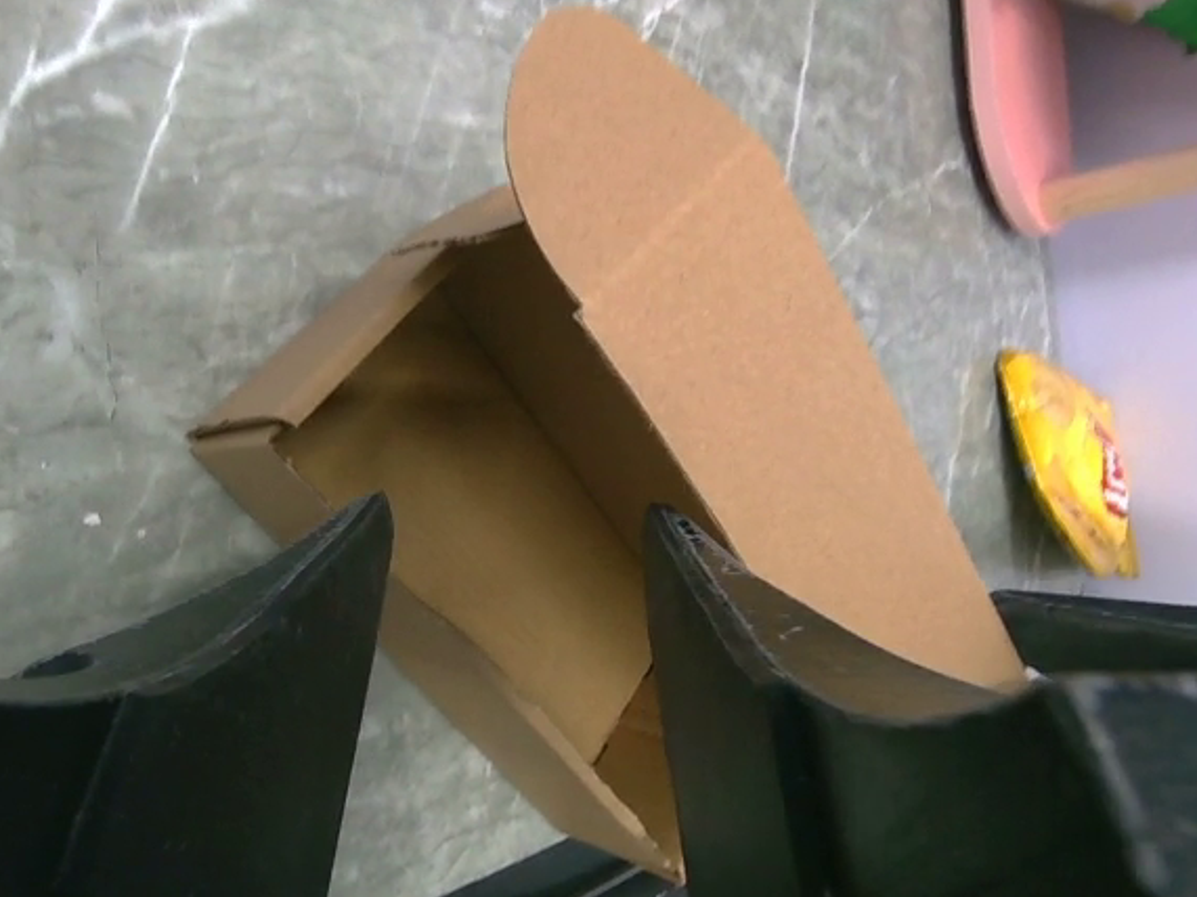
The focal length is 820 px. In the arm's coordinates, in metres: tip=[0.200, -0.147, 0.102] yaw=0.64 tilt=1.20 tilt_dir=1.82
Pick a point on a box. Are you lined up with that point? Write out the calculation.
Box: pixel (617, 334)
Spot straight below the gripper: (279, 523)
Error right in the image ≈ -0.011 m (as if seen from straight overhead; perspective puts the point's pixel right of the landing spot)
Error up in the image ≈ 0.025 m
Image right, in the arm's axes = (cos(yaw), sin(yaw)) = (cos(0.64), sin(0.64)) = (0.802, 0.597)
Image up, in the arm's axes = (-sin(yaw), cos(yaw)) = (-0.597, 0.802)
Move = error right × image right + error up × image up = -0.011 × (0.802, 0.597) + 0.025 × (-0.597, 0.802) = (-0.024, 0.013) m
Target = tip + move = (0.200, -0.147) + (-0.024, 0.013) = (0.176, -0.134) m
Distance to move = √((-0.024)² + 0.013²) = 0.027 m
Lined up (within 0.02 m)? 0.027 ≥ 0.02, so no
